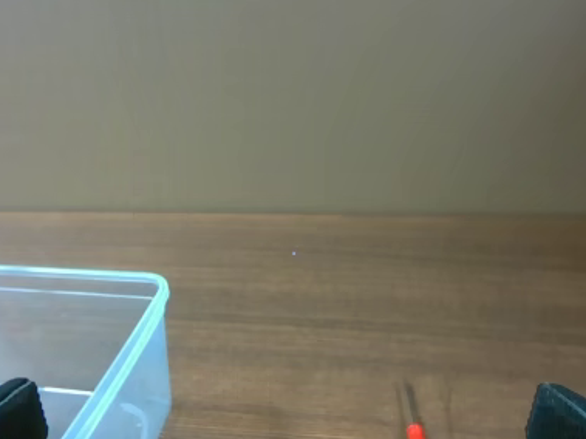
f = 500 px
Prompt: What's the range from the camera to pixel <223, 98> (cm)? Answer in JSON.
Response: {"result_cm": 59.9}

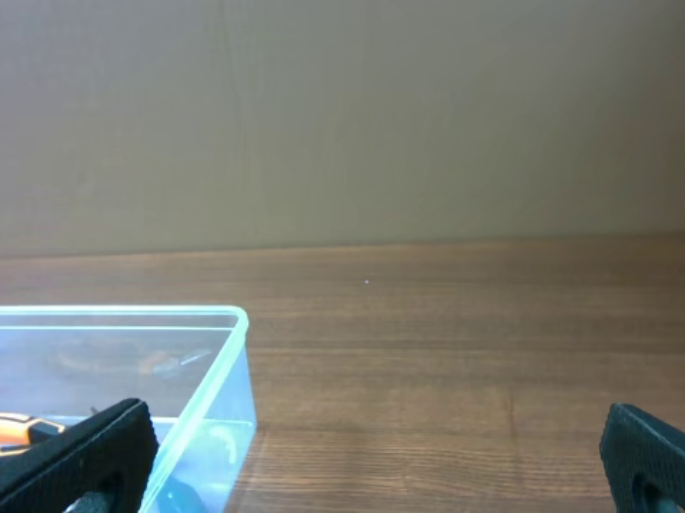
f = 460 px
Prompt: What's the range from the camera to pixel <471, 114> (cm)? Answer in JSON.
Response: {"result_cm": 55.7}

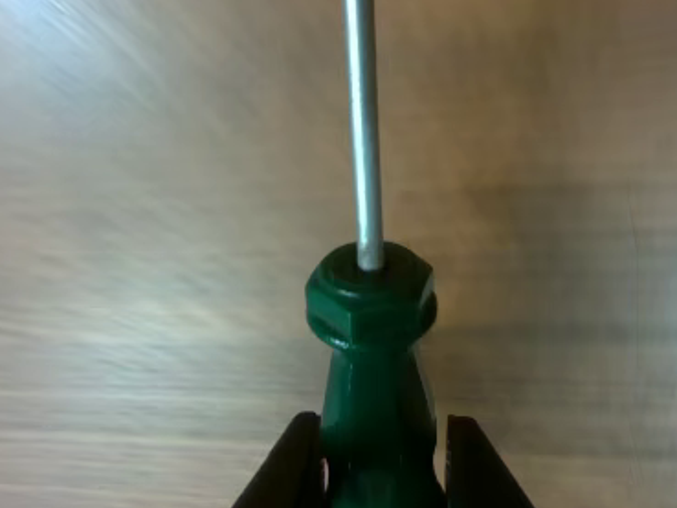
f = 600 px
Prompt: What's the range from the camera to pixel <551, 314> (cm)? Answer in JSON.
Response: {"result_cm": 9.9}

